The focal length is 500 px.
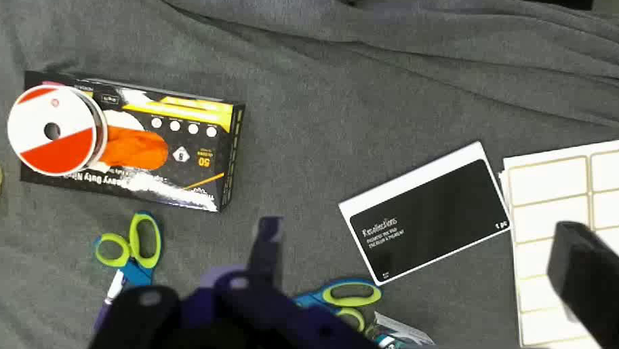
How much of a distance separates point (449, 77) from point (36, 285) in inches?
24.25

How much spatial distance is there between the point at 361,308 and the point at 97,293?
360 millimetres

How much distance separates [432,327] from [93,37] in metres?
0.583

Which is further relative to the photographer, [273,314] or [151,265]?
[151,265]

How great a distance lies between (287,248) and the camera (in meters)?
0.667

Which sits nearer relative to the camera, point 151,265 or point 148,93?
point 148,93

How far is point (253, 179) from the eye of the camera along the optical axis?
653 mm

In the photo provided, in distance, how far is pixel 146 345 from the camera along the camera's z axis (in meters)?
0.093

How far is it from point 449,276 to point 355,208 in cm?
16.2

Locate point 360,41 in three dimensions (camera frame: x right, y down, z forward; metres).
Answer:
(0.063, -0.164, 0.615)

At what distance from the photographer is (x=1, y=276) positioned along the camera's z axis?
0.693m

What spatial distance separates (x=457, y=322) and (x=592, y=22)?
42.5cm

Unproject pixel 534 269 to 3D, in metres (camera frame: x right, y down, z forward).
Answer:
(0.305, 0.129, 0.660)

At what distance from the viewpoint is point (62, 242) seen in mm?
679

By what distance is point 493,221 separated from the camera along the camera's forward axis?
25.36 inches

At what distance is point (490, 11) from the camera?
1.985ft

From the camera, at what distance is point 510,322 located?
2.219ft

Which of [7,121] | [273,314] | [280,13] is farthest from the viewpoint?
[7,121]

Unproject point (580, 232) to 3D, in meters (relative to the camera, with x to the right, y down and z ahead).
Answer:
(0.080, 0.017, 0.143)

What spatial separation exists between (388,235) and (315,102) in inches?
7.83

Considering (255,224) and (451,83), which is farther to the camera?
(255,224)

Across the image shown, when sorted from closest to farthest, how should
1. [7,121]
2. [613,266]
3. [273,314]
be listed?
[273,314], [613,266], [7,121]

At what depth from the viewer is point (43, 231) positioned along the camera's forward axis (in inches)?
26.67
